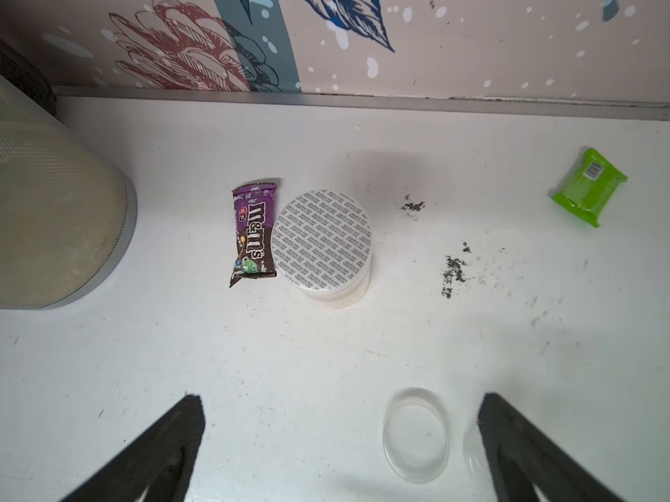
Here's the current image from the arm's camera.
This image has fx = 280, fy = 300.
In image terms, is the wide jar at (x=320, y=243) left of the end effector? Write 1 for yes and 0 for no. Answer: 1
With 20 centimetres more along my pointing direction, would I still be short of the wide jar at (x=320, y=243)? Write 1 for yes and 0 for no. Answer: 0
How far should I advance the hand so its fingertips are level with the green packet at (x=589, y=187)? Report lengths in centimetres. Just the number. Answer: 26.5
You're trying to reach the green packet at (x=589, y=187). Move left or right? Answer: right
